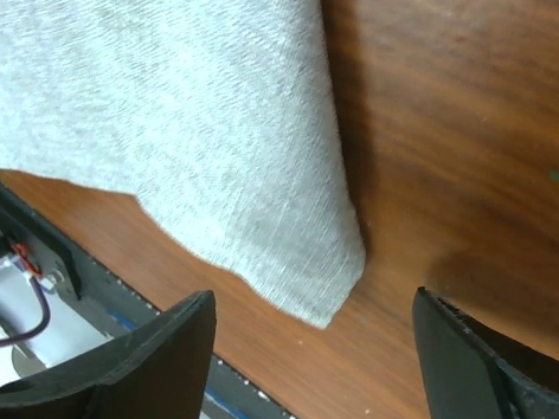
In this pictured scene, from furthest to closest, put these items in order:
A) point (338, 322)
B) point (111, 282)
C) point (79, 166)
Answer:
1. point (111, 282)
2. point (79, 166)
3. point (338, 322)

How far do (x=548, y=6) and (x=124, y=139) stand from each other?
0.575ft

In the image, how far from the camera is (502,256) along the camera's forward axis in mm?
125

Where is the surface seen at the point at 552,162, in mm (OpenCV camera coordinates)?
(63, -11, 103)

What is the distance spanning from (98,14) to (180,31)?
0.159ft

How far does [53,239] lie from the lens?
37.2cm

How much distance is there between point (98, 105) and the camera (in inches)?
8.62

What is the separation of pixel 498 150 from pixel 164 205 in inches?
4.92

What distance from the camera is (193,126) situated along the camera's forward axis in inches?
6.19

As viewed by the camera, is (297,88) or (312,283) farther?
(312,283)

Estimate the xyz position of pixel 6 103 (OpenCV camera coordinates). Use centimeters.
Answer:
(-15.6, -6.0, 28.3)

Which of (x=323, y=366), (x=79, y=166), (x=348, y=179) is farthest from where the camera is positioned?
(x=79, y=166)

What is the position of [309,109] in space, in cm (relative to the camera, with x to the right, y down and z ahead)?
(0.8, -2.7, 12.7)

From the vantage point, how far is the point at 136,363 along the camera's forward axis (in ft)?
0.286

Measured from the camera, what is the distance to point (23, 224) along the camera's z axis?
14.94 inches

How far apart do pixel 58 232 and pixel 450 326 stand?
13.01 inches

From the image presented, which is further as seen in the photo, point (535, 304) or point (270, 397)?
point (270, 397)

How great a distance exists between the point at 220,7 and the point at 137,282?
0.239 m

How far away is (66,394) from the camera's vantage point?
66 mm

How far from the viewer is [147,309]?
1.103 ft

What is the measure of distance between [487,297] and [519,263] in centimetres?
1.9

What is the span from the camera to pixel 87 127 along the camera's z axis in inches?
9.36

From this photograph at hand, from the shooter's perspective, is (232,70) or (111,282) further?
(111,282)
